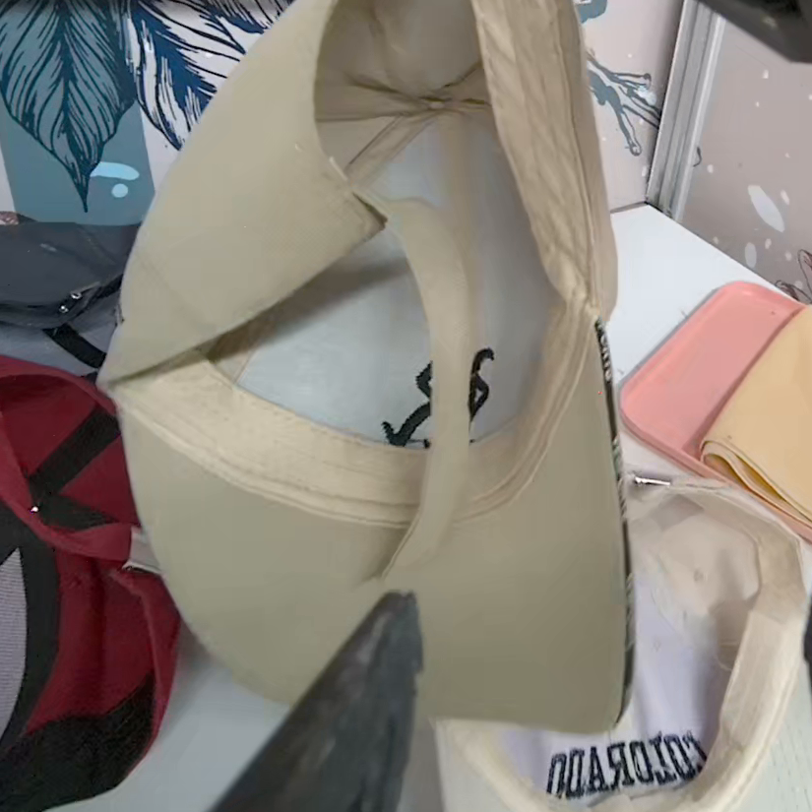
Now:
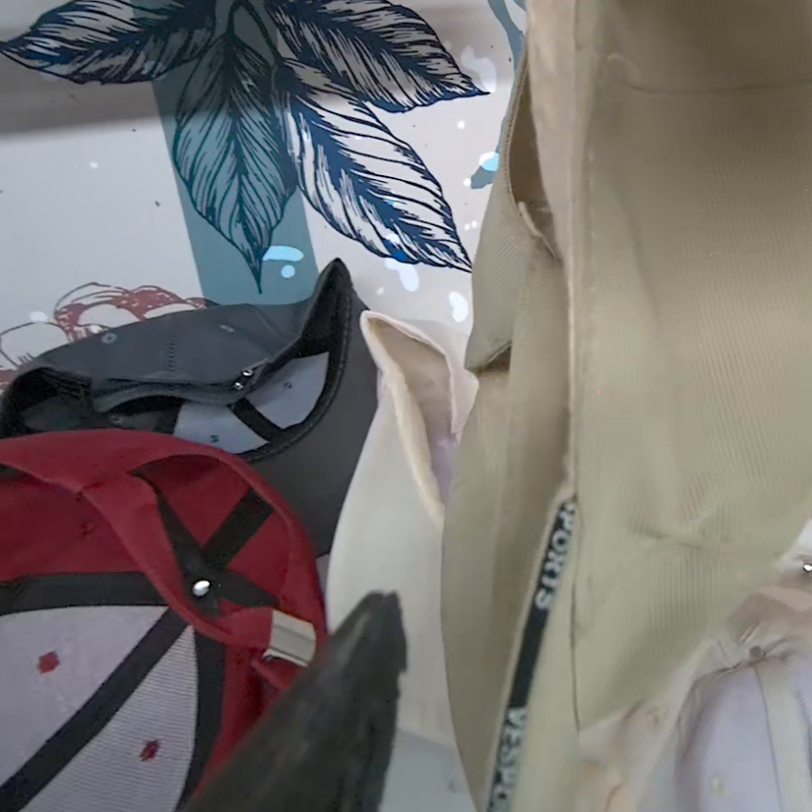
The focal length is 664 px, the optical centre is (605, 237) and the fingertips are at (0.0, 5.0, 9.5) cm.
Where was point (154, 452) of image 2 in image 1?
out of view
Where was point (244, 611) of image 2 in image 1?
[96, 528]
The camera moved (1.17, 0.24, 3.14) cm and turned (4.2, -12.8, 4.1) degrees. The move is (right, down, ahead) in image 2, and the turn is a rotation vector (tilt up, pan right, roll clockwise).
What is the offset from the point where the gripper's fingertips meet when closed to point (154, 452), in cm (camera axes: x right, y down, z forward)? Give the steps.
Same point in image 1: out of view, so can't triangulate
Depth by eye ≈ 27.6 cm
Right of the camera ≈ -18.8 cm
Down from the camera ≈ 8.4 cm
From the fingertips = (right, down, depth) - fingertips = (-18.8, 8.4, 27.6) - (0.0, 5.0, 9.5) = (-18.8, 3.4, 18.1) cm
Would closing now pinch that exact spot? no
